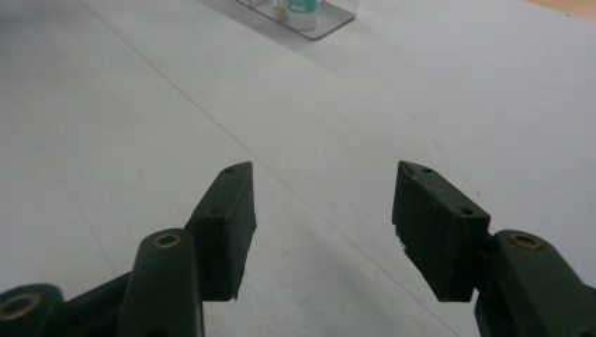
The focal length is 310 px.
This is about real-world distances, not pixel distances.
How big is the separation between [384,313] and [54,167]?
20.4cm

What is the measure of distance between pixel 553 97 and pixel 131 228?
0.28m

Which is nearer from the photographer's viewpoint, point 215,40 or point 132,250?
point 132,250

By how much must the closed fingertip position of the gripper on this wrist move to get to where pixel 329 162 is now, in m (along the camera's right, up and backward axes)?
(0.010, 0.010, -0.069)

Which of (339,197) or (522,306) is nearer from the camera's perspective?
(522,306)

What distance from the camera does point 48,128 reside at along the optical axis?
206 mm

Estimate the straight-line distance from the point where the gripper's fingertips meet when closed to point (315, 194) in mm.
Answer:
56

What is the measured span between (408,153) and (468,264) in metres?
0.12

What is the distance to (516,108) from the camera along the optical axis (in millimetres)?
203

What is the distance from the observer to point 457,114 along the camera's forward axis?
0.20m

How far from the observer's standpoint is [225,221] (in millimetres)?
69

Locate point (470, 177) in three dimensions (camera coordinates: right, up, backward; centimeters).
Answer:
(9.7, -0.5, -17.1)

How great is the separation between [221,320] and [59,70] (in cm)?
24.3

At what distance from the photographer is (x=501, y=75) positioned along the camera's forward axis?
224 mm

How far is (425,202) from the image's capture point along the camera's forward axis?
81mm

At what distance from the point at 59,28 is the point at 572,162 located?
1.369ft

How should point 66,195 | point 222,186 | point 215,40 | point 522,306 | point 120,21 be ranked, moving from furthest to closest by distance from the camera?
point 120,21, point 215,40, point 66,195, point 222,186, point 522,306

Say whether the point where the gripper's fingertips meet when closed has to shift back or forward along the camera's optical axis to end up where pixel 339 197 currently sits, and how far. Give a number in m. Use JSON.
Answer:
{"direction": "forward", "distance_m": 0.054}

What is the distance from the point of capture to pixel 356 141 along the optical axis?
0.625 ft

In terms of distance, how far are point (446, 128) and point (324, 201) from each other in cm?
9.6

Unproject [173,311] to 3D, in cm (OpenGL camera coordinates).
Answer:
(-2.0, -2.3, -4.9)

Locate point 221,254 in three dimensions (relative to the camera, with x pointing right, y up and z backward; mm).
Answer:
(-18, -20, -71)

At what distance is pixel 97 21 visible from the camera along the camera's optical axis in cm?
28.9

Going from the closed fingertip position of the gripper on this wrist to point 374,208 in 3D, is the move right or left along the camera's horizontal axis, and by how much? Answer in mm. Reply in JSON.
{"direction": "right", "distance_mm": 32}

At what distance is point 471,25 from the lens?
0.872 ft

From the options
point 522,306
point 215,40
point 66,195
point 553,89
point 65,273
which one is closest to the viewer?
point 522,306
